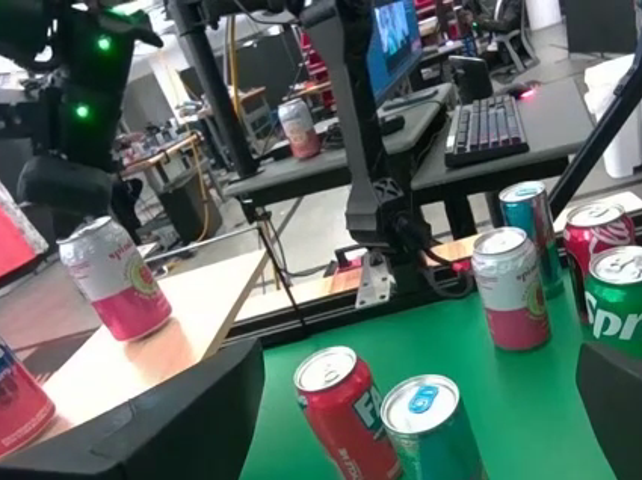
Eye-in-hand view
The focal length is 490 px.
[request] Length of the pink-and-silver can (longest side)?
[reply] Approximately 125mm.
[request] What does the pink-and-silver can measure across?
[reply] Approximately 63mm.
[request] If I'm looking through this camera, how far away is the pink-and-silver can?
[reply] Approximately 482mm.
